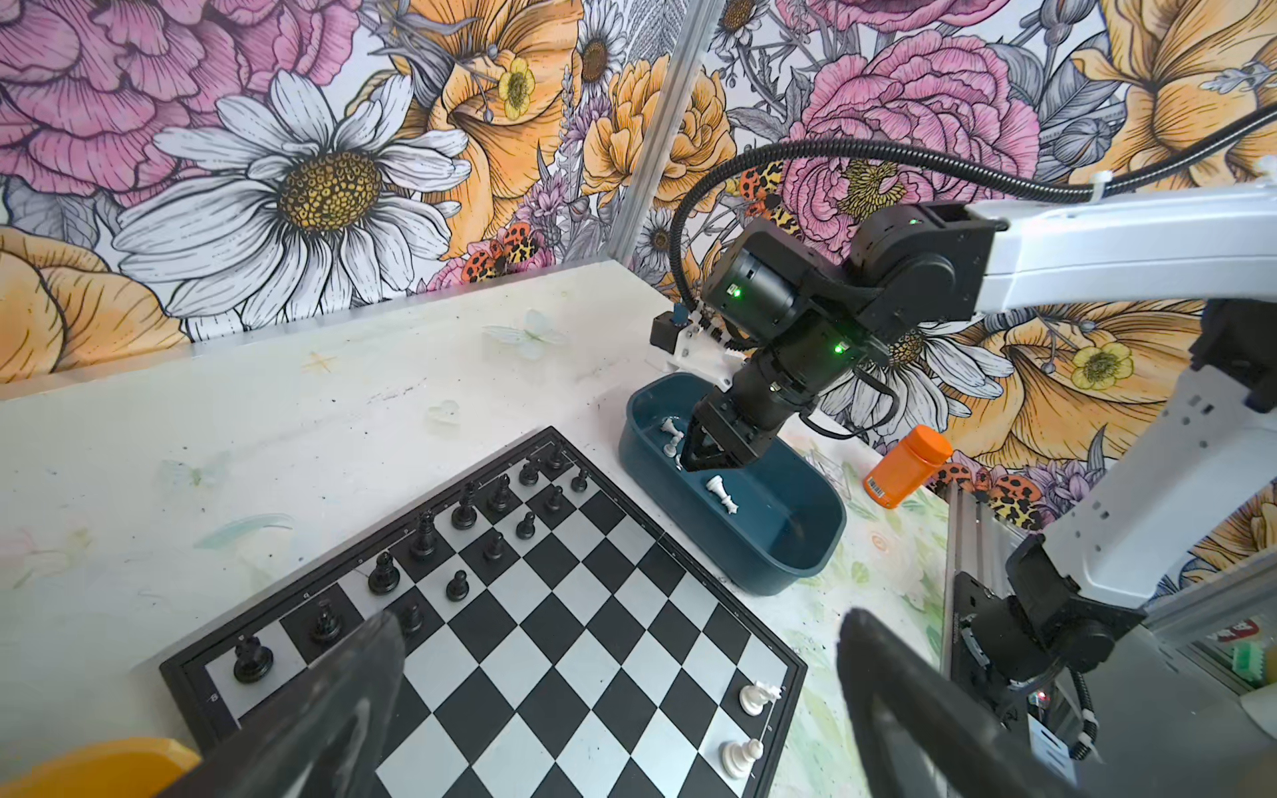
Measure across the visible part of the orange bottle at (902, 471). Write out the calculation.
True size ≈ 11.8 cm
Opposite edges: (873, 499), (940, 436)
Size in the image = sqrt((940 - 873)^2 + (499 - 436)^2) = 92 px
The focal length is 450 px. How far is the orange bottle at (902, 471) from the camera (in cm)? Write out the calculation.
Distance = focal length * true size / size in the image = 450 * 11.8 / 92 = 57.7 cm
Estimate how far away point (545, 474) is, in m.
0.440
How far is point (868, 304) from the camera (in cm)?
29.4
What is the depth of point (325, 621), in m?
0.277
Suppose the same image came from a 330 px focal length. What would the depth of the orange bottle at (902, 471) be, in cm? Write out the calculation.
Distance = focal length * true size / size in the image = 330 * 11.8 / 92 = 42.3 cm
